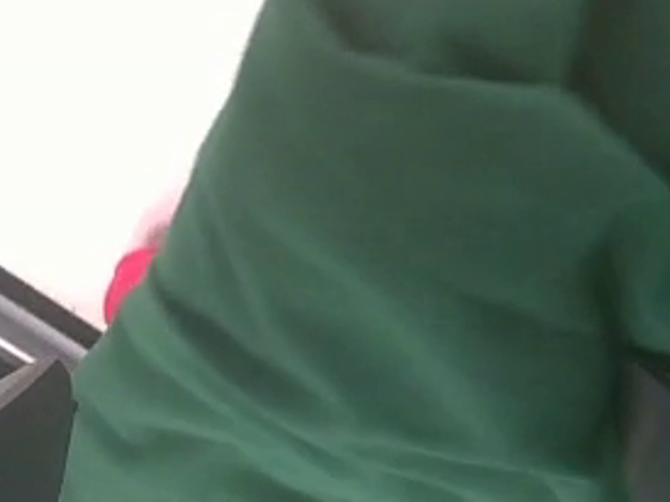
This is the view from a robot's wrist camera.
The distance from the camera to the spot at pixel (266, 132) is 13.6 cm.
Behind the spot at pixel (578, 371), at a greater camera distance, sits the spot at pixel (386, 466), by 2.4 cm.
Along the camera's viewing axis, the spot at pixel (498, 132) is 12.5 cm out.
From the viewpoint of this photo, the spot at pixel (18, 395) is 12.4 cm away.
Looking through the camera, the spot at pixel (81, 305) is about 30.2 cm away.
